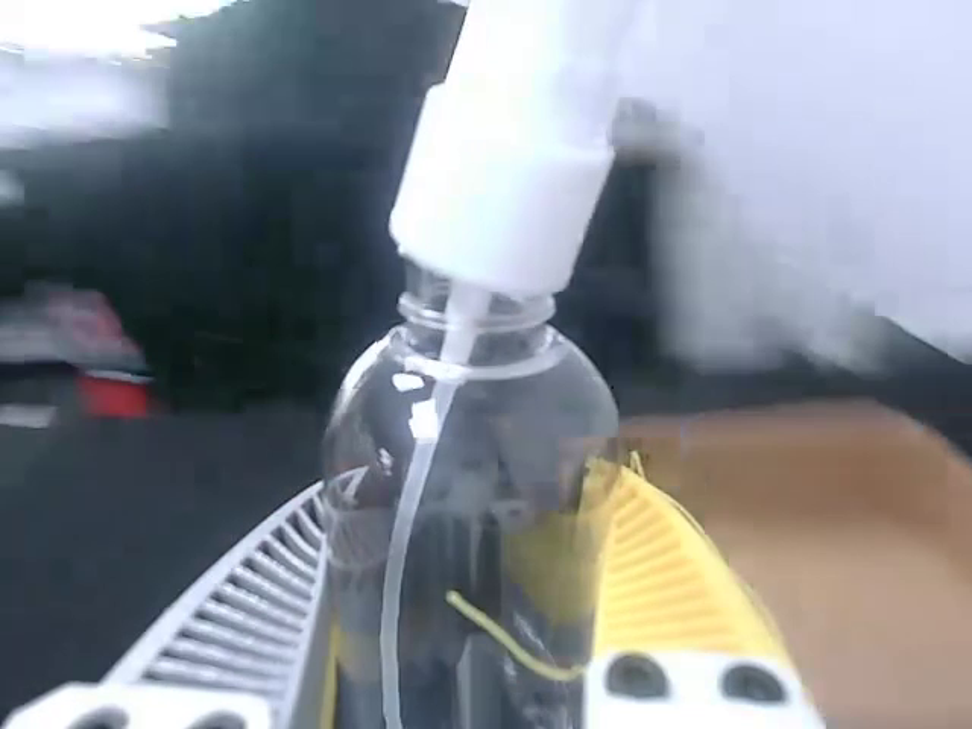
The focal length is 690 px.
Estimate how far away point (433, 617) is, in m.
0.09
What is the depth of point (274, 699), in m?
0.08
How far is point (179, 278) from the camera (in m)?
0.67
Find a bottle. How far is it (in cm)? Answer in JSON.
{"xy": [514, 504], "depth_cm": 8.6}
